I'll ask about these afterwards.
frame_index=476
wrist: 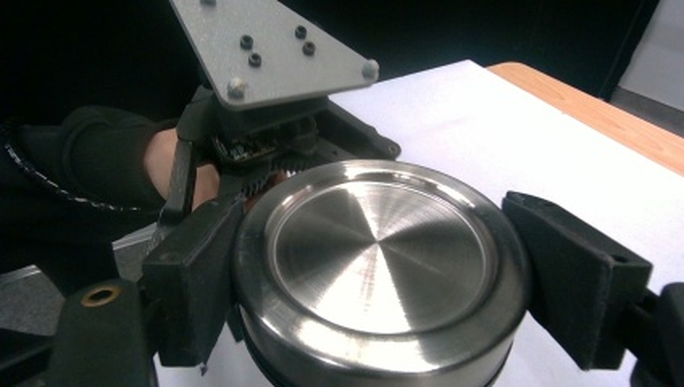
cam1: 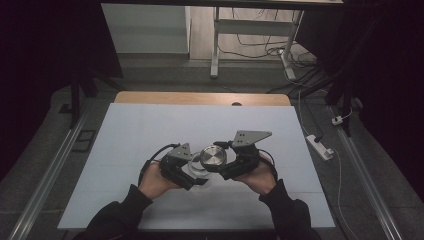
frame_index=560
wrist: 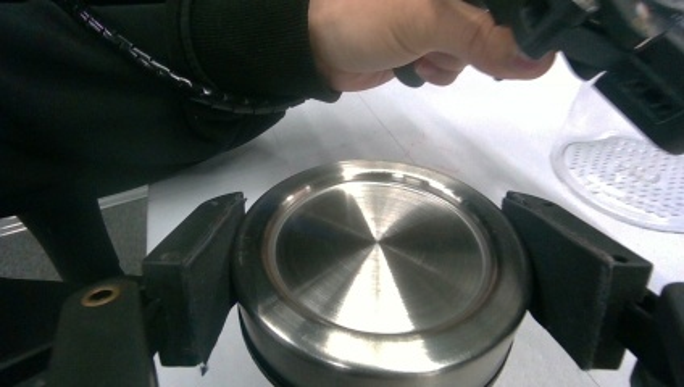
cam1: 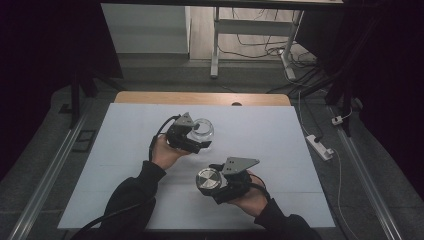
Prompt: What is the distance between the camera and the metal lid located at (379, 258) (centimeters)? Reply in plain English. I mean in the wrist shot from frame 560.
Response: Around 7.7 centimeters.

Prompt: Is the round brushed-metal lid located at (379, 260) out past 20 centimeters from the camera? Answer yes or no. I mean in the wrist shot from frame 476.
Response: No

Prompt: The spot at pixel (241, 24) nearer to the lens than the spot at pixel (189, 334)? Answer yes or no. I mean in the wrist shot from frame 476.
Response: No

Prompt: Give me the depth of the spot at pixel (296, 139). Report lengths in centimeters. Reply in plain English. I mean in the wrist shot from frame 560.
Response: That's 30.7 centimeters.

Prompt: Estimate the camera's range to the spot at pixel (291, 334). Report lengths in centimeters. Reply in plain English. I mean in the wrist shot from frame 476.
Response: Somewhere near 6.4 centimeters.

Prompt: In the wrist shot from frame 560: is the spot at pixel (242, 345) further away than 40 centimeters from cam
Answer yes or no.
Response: No

